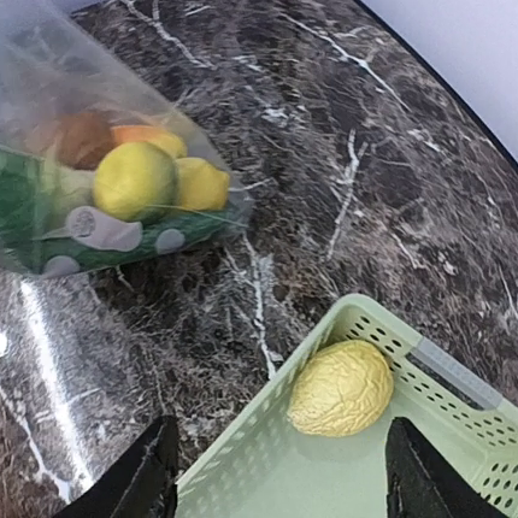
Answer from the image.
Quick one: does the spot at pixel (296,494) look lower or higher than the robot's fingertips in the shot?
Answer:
Lower.
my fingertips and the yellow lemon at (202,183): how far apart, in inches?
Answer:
Around 11.3 in.
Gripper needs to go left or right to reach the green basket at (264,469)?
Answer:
Left.
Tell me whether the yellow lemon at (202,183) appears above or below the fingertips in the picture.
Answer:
Above.
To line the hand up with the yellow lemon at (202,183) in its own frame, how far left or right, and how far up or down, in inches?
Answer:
Left: 2.8 in / down: 1.2 in.
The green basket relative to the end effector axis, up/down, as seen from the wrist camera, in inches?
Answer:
Down: 8.5 in.
